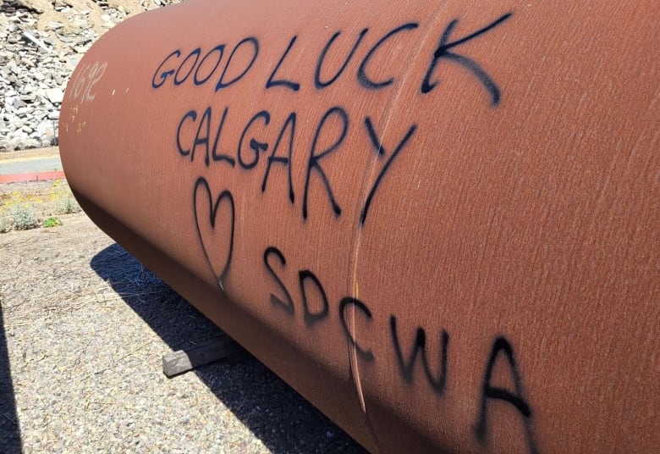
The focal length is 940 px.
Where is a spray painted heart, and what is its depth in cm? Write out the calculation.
Pixel: (215, 228)
Opposite edges: (203, 177), (223, 290)
Size in pixels = √((223 - 203)² + (290 - 177)²) = 115 px
Real size ≈ 45.7 cm
Distance = focal length × real size / size in pixels = 940 × 45.7 / 115 = 373.5 cm
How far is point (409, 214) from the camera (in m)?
2.80
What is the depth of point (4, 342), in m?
5.55
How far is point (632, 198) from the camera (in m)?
2.37
